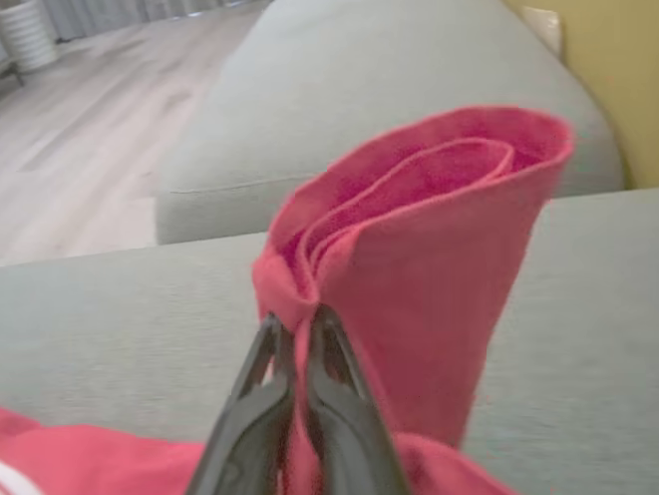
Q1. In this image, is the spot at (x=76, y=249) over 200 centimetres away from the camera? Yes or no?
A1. no

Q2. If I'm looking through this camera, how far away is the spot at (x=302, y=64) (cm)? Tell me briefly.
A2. The camera sees the spot at (x=302, y=64) at a depth of 77.8 centimetres.

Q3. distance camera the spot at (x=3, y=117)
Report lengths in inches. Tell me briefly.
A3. Relative to the camera, the spot at (x=3, y=117) sits at a depth of 92.3 inches.

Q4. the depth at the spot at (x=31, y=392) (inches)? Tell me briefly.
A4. The camera sees the spot at (x=31, y=392) at a depth of 11.4 inches.

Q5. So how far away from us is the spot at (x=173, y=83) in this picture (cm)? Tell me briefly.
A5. From the lens, the spot at (x=173, y=83) is about 220.0 centimetres away.

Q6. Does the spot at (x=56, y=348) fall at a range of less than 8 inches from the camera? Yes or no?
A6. no

